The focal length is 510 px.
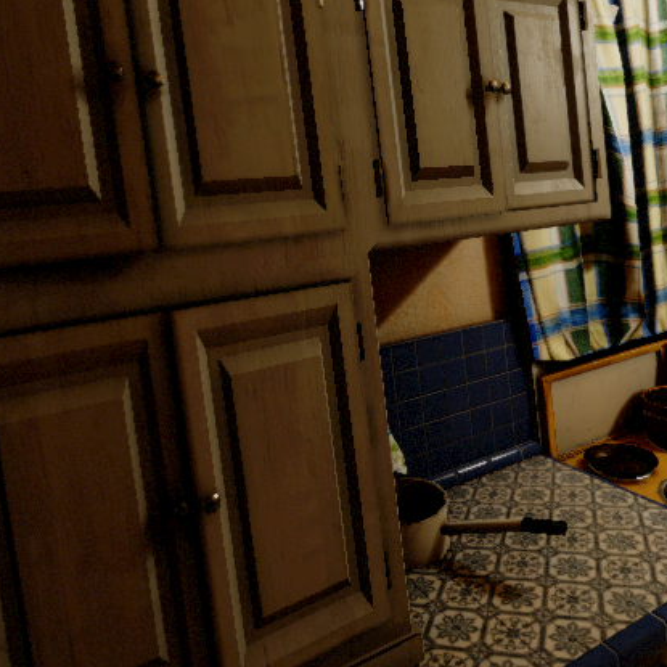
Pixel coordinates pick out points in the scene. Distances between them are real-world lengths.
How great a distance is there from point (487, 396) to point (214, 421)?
3.48 ft

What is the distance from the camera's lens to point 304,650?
0.89 meters

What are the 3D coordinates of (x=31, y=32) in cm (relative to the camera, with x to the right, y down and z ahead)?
(-38, -38, 61)

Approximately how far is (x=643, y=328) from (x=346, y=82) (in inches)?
61.5

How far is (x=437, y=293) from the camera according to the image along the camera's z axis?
5.05 ft

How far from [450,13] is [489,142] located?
0.24 m

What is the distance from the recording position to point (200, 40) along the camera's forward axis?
0.71 metres

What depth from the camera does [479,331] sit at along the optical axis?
1.58 meters

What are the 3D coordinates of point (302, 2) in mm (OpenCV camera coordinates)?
(-49, -531, 762)

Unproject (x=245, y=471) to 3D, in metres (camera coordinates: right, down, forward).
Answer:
(-0.13, 0.20, 0.80)

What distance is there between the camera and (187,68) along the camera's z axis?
0.70 meters

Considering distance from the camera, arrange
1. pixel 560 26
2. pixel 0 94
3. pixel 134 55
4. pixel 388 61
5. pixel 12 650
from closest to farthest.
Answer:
pixel 0 94, pixel 134 55, pixel 12 650, pixel 388 61, pixel 560 26

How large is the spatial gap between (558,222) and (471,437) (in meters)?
0.79

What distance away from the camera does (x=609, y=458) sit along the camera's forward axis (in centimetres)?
168

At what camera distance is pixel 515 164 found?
39.3 inches

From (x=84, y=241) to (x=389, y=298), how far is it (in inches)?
37.2

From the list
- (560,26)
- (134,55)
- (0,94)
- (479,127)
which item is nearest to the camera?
(0,94)

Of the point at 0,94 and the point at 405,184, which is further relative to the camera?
the point at 405,184

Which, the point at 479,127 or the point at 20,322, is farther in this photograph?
the point at 479,127

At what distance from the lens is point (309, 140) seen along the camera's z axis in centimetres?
81

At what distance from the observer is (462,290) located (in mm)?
1575

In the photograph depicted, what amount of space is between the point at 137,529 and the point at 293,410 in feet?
0.88

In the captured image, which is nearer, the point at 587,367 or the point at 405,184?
the point at 405,184
